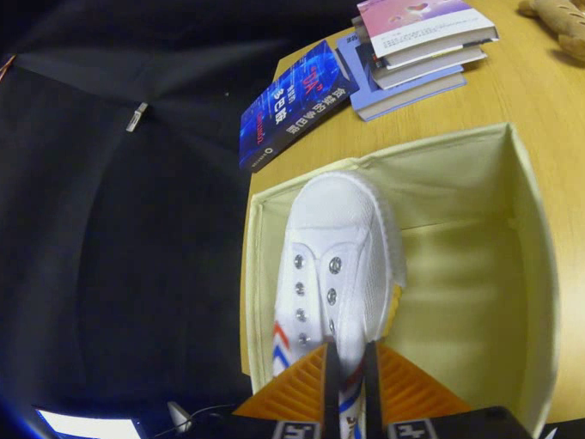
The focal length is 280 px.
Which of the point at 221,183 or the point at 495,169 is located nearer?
the point at 495,169

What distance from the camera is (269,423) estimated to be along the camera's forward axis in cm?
6.6

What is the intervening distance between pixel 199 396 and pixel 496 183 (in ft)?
3.242

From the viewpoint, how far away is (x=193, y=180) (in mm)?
909

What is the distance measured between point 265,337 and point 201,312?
0.700m

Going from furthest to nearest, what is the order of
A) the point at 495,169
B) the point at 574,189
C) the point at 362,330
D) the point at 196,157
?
the point at 196,157 > the point at 574,189 > the point at 495,169 > the point at 362,330

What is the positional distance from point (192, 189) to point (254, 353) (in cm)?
79.4

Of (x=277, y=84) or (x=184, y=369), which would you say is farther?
(x=184, y=369)

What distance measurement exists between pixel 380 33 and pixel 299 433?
18.05 inches

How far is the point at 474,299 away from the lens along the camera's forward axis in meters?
0.236

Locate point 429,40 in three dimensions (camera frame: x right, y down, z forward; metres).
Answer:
(0.148, -0.257, 0.248)

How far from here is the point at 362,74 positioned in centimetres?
38.4

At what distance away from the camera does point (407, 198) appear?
226 millimetres

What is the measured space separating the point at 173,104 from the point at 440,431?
41.85 inches

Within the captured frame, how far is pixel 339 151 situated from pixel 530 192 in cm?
34.3

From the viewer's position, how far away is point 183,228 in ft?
2.808

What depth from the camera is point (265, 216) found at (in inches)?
9.51

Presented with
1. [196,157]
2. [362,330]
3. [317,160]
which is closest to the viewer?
[362,330]

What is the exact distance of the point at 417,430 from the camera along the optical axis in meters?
0.053

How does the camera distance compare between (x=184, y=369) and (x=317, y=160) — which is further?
(x=184, y=369)

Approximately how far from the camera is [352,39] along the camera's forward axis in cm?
43.7

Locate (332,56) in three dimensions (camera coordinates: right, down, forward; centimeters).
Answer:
(4.8, -31.1, 39.2)

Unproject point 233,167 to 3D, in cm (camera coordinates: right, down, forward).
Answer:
(-22.4, -21.9, 101.2)
